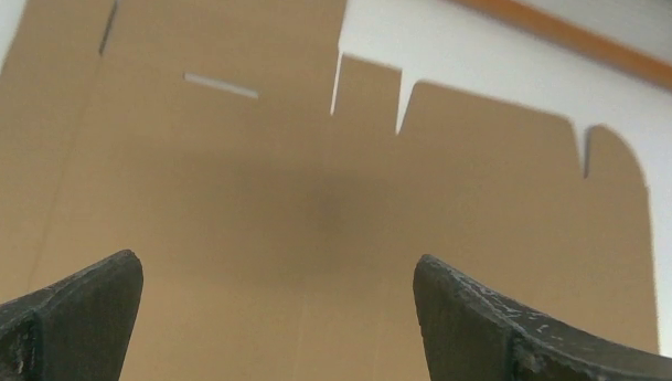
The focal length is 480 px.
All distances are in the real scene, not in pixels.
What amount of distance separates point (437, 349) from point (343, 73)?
31.1 centimetres

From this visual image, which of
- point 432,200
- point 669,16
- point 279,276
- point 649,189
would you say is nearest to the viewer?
point 279,276

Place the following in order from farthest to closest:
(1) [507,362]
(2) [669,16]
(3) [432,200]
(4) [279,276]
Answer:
(2) [669,16] → (3) [432,200] → (4) [279,276] → (1) [507,362]

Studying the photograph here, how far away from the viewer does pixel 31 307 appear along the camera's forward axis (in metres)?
0.090

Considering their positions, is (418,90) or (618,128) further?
(618,128)

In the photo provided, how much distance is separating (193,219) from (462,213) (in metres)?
0.216

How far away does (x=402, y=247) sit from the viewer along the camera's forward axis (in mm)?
375

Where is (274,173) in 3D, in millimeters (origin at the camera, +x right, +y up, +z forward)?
(-47, 12, 360)

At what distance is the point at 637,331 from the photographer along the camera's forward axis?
1.381ft

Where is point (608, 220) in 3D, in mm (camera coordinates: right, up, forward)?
(242, -27, 444)

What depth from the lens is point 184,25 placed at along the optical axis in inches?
14.62

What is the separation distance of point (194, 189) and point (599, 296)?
0.347 metres

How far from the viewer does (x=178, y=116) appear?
0.349 metres

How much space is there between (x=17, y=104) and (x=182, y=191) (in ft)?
0.426

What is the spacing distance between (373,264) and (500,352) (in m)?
0.277

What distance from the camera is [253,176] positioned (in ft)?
1.161

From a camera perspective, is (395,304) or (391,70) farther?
(391,70)

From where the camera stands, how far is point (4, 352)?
7.4 centimetres

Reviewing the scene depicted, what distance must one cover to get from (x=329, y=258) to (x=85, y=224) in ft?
0.568

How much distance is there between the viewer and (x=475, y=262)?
15.42 inches

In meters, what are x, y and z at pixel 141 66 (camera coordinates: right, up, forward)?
(-0.147, 0.094, 0.351)

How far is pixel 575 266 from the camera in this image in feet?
1.378
